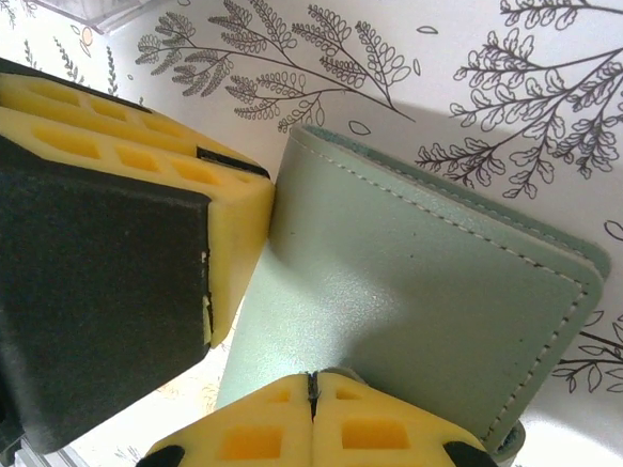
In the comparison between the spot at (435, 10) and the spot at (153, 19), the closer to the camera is the spot at (435, 10).
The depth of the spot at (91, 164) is 2.5in.
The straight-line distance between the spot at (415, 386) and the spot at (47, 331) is 2.7in.
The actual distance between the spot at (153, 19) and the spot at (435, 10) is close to 4.0in.
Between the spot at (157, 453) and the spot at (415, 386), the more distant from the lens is the spot at (415, 386).
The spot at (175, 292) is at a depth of 2.9in.
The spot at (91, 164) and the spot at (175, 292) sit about 1.0in from each other.
